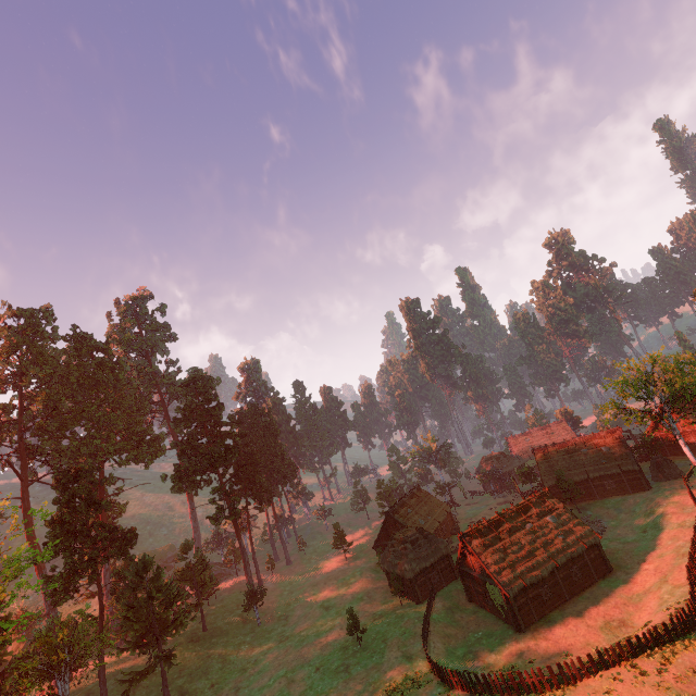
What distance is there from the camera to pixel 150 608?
36.4 metres

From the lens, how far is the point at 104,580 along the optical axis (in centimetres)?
5159

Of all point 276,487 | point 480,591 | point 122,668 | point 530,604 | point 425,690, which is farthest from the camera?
point 276,487

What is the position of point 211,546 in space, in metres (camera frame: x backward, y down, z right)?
(-72.25, 41.21, -28.34)

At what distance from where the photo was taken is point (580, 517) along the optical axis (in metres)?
48.5

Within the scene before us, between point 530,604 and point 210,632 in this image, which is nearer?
point 530,604

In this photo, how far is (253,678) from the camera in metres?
36.0

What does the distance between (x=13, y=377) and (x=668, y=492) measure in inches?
3810

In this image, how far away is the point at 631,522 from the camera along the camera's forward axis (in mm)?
42125

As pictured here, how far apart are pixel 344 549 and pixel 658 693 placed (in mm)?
47370

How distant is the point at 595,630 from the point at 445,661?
12524 mm

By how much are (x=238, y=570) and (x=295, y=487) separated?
18.0 m

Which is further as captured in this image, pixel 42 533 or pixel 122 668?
pixel 42 533

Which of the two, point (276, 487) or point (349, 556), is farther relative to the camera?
point (276, 487)

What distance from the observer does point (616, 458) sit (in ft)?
162

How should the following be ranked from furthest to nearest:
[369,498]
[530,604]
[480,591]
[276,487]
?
[369,498]
[276,487]
[480,591]
[530,604]

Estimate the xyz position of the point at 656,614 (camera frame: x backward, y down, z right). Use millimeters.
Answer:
(-26062, 19995, 23090)

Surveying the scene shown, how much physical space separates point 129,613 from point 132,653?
10.9 ft

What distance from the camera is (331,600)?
152ft

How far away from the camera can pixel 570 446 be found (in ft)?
178

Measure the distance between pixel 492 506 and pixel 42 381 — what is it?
77918 millimetres

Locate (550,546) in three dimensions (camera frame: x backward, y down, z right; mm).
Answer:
(-34844, 19872, 20307)

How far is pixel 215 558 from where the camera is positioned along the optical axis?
73.8 meters
